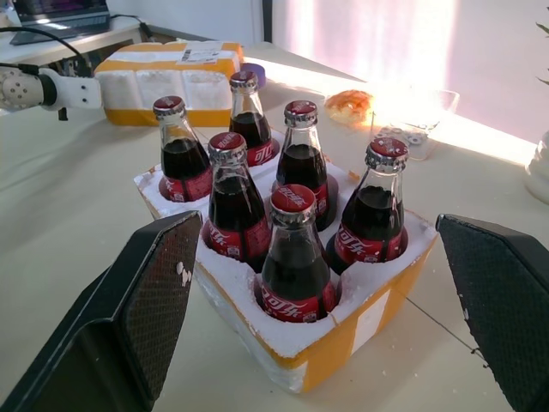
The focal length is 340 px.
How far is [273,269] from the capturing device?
0.223 meters

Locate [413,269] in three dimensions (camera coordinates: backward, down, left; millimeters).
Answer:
(-262, 49, -111)

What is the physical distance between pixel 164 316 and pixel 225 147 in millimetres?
180

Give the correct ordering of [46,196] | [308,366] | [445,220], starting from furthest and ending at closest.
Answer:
[46,196], [308,366], [445,220]

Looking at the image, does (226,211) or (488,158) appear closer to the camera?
(226,211)

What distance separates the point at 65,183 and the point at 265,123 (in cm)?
35.9

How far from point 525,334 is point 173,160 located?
0.296 meters

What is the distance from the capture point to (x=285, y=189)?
20.6 cm

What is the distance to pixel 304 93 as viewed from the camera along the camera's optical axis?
2.380 ft

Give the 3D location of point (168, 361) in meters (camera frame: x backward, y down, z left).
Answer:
(-0.075, 0.035, 0.023)

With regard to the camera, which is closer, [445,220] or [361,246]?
[445,220]

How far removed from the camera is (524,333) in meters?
0.064

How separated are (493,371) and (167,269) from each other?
0.075m

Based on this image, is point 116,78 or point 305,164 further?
point 116,78

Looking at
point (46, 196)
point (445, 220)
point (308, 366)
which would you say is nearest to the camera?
point (445, 220)

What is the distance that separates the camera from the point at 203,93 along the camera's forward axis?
0.584 metres

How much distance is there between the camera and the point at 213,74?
1.859 ft

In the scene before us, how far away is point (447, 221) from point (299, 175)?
0.203 meters

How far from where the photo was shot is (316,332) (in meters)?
0.224

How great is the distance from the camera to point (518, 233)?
7.5 centimetres

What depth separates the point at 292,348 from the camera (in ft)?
0.715

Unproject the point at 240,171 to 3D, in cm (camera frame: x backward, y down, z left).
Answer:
(-25.3, -2.6, 2.2)
